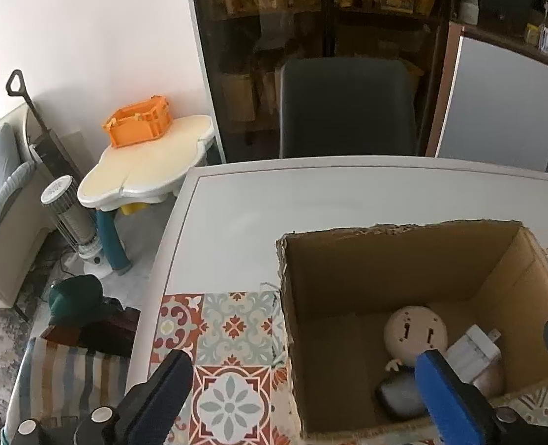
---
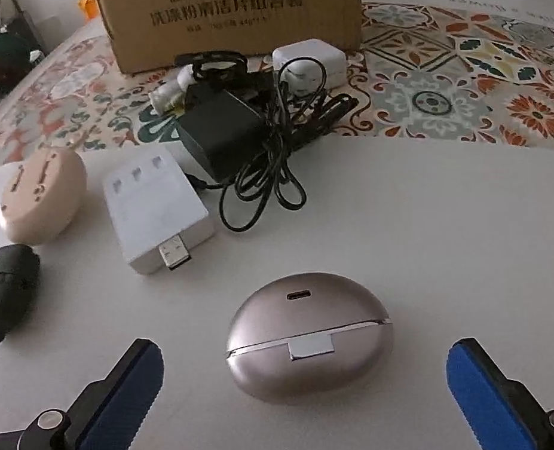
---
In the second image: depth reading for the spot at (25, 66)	46.2 cm
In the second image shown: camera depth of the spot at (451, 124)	22.4 cm
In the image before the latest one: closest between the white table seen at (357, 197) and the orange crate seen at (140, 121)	the white table
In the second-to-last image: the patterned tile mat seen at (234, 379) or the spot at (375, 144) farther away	the spot at (375, 144)
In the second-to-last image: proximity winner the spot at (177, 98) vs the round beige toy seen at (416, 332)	the round beige toy seen at (416, 332)
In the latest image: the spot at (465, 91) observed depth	24.9 cm
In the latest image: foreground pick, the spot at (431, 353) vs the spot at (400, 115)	the spot at (431, 353)
